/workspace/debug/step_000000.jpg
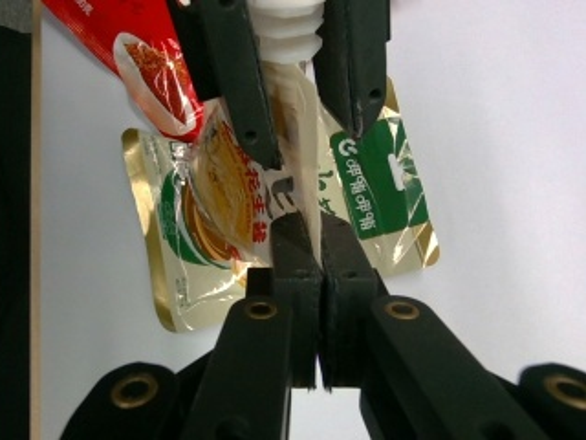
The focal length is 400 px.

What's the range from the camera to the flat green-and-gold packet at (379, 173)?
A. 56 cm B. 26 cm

B

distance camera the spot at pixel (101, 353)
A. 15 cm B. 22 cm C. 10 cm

B

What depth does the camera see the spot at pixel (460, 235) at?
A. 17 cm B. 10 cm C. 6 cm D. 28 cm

D

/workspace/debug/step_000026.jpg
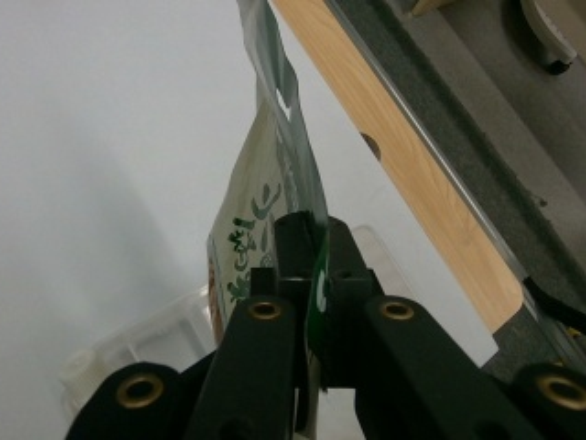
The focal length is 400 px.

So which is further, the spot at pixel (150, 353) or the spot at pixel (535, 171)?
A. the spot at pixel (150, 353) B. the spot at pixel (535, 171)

B

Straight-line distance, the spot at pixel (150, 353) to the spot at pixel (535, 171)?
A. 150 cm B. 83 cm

A

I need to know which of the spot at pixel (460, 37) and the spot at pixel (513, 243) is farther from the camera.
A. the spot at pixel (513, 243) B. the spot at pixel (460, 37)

B

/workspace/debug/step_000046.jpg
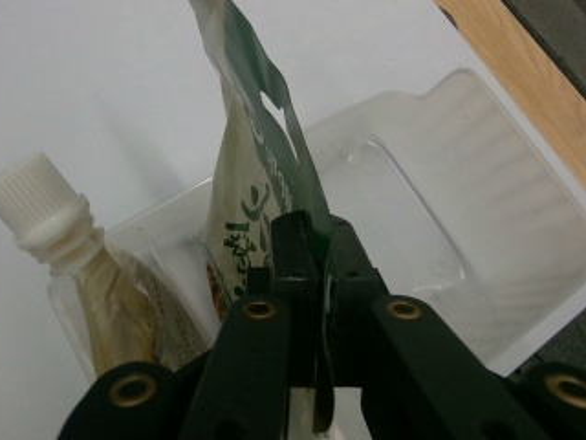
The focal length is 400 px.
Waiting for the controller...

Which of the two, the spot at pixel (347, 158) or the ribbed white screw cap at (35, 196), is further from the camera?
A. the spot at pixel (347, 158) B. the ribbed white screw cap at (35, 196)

A

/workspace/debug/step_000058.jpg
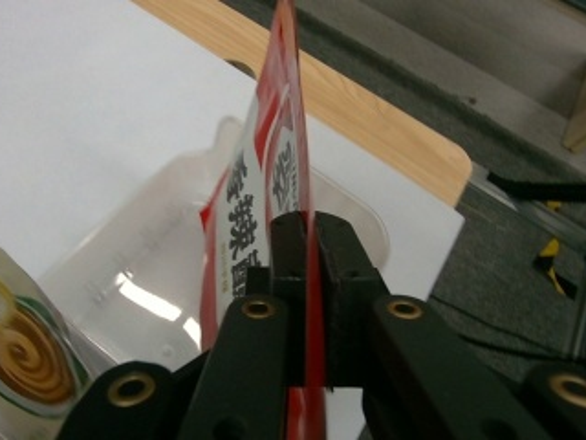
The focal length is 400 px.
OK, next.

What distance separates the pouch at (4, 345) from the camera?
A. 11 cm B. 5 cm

A

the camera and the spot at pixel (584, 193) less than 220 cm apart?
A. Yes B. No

A

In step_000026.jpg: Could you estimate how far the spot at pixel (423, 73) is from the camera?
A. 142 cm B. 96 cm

A

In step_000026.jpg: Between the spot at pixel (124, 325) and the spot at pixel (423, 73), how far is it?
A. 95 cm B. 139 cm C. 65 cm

B

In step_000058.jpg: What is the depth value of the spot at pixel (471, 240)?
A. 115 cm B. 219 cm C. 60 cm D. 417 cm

A

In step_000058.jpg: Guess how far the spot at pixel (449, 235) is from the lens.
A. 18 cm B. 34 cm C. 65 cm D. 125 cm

B

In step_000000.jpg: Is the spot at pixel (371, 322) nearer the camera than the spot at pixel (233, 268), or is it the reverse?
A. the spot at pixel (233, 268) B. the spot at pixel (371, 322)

B

